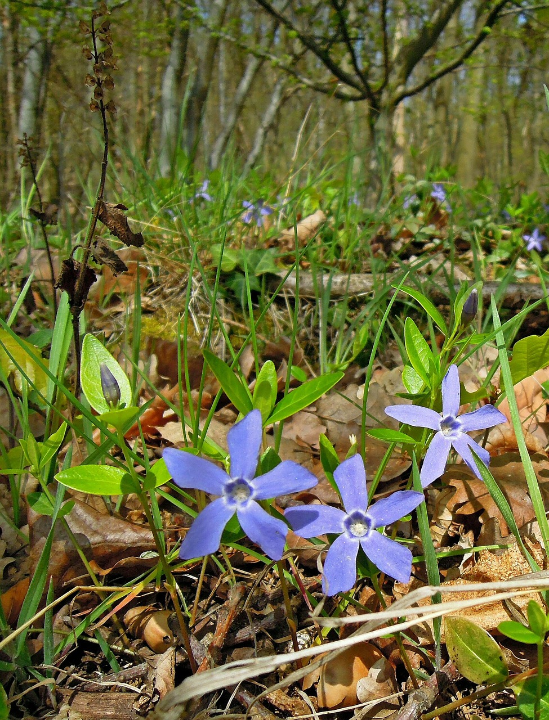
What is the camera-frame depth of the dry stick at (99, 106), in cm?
19.7
